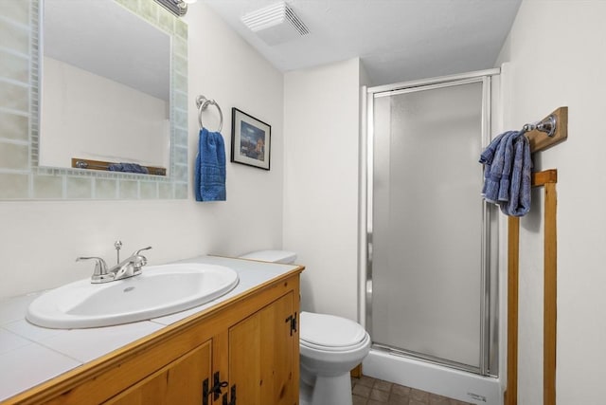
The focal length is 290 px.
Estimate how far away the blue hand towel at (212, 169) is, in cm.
146.3
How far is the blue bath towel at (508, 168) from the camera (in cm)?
125.1
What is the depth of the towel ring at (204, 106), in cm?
150.5
